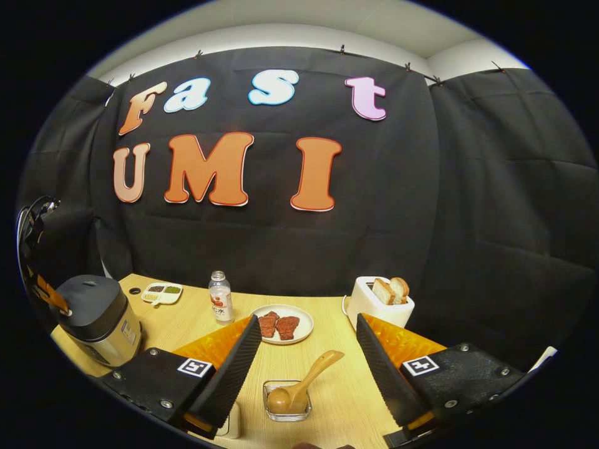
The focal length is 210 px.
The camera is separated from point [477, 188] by 518 millimetres.
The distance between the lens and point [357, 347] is 443 millimetres.
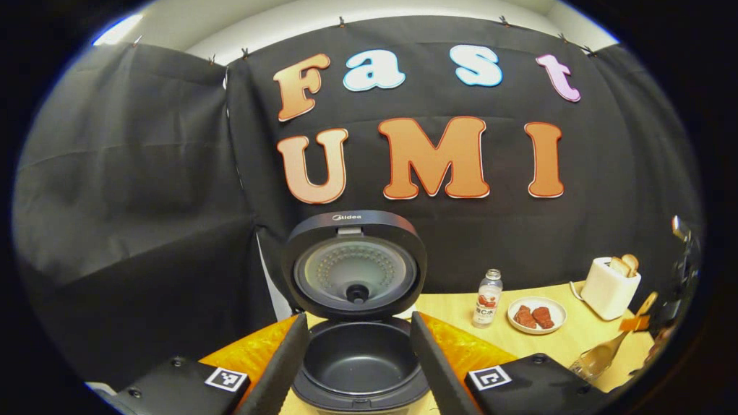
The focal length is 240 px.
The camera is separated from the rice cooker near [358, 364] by 382 millimetres.
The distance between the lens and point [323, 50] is 752 millimetres.
